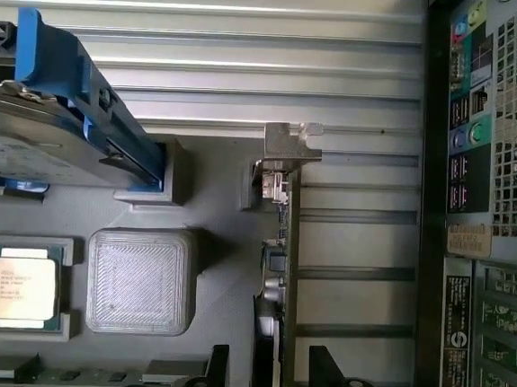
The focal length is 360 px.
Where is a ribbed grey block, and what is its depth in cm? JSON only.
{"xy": [139, 280], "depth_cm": 9.3}
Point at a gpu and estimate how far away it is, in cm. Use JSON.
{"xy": [280, 260], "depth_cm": 16.5}
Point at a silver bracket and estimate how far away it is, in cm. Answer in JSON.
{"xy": [289, 143], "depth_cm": 11.7}
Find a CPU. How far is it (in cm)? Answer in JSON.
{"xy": [22, 284], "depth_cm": 21.6}
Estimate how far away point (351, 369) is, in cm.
24.2
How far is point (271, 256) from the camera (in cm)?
16.8
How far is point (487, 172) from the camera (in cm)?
19.1
